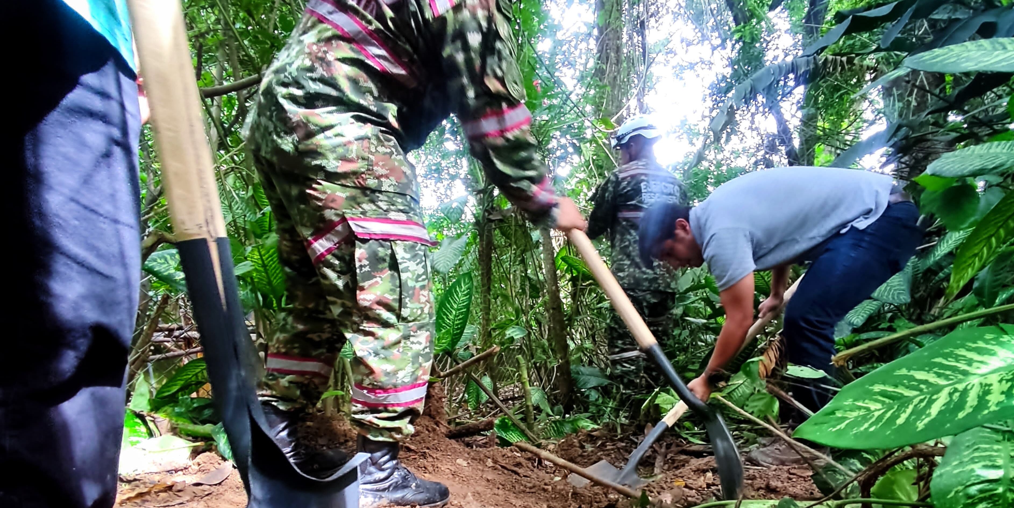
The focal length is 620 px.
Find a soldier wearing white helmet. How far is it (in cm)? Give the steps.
Pixel: (623, 243)
Edges: (635, 117), (635, 385)
Size in the image = 385 - 117 = 268 px
True size ≈ 143.2 cm
Depth = focal length * true size / size in the image = 620 * 143.2 / 268 = 331.3 cm
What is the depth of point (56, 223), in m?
1.281
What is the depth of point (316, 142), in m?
2.031
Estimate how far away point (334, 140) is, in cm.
203.4
